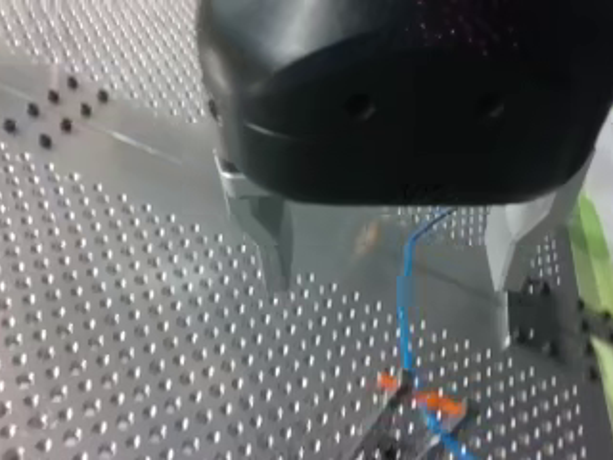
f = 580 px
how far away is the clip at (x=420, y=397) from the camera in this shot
41.4 centimetres

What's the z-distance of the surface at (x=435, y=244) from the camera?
56.0 centimetres

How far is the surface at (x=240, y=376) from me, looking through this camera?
38.4 centimetres

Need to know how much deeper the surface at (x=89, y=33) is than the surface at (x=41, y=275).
24.3 centimetres

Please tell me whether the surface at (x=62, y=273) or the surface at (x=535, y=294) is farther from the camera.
the surface at (x=535, y=294)

